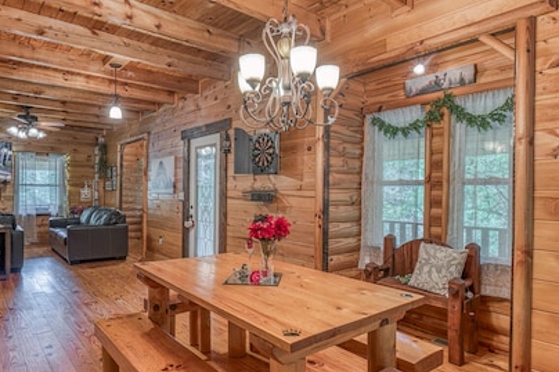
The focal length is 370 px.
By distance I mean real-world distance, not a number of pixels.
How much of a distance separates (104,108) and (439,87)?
5.96m

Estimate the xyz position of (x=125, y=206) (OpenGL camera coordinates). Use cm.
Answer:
(-339, -46, -797)

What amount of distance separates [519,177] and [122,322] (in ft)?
8.51

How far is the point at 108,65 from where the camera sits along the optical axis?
15.8ft

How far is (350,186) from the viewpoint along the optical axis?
382 centimetres

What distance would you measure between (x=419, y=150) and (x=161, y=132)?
4661 millimetres

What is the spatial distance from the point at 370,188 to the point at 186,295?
2.50 metres

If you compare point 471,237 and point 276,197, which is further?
point 276,197

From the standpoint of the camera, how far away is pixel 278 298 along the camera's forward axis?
5.86 feet

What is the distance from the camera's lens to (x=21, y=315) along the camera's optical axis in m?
3.56

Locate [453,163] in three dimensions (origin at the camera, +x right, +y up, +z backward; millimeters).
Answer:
(1553, 195, -3344)

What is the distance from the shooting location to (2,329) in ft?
10.5

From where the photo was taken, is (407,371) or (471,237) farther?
(471,237)

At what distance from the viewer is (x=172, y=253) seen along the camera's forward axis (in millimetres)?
6013

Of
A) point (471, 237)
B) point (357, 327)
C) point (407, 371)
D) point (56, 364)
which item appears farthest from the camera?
point (471, 237)

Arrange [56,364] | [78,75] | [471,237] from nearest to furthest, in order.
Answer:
[56,364] → [471,237] → [78,75]

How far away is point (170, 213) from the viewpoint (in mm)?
6102

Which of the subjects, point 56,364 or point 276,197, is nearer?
point 56,364

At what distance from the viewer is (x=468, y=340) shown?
9.90ft

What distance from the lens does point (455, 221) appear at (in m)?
3.33

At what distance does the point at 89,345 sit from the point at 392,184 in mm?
3114

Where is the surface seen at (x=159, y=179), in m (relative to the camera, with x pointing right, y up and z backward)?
(-2.13, 0.12, -6.47)

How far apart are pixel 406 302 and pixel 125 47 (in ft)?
12.4
